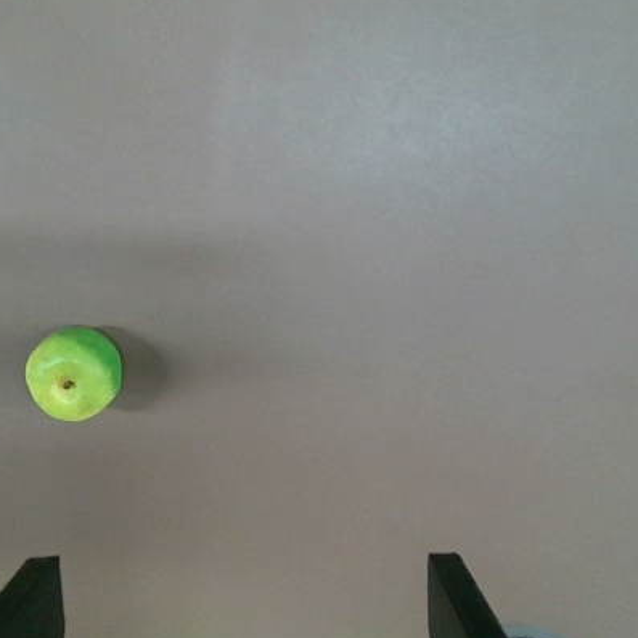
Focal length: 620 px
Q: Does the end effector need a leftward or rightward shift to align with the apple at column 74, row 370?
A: Left.
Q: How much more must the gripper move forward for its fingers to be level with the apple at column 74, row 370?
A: 36.2 cm.
